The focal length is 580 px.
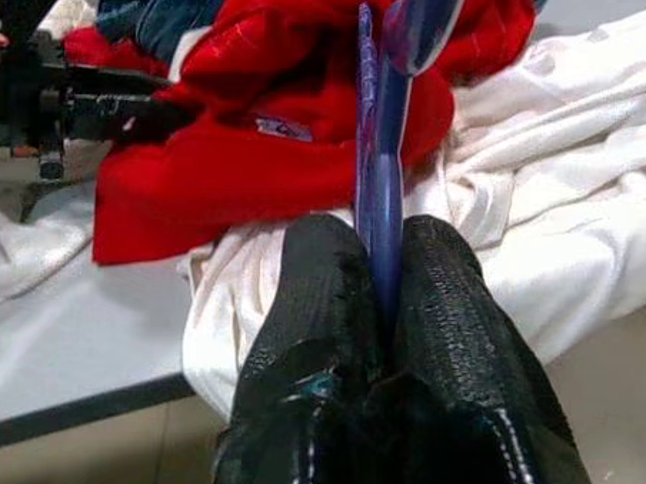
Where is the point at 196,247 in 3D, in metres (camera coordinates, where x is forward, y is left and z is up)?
(0.318, 0.069, -0.003)

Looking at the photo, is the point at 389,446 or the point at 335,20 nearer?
the point at 389,446

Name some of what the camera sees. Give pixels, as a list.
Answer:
- purple bar [379, 173]

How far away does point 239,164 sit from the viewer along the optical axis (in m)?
0.280

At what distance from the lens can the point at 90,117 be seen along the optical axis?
315mm

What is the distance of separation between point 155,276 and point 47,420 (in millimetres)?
88

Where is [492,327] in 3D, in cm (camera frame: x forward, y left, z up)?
(6.6, -1.9, -1.0)

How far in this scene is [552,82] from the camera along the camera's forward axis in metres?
0.284

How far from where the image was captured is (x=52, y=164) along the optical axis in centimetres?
31.8

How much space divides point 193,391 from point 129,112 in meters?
0.154

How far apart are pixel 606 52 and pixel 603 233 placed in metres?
0.120

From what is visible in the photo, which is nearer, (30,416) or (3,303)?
(30,416)

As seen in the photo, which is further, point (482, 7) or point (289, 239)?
point (482, 7)

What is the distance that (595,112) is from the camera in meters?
0.274

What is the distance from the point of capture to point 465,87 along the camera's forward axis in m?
0.308

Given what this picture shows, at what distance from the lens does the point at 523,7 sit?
321 mm

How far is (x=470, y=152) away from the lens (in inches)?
11.01

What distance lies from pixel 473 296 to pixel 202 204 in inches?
9.12
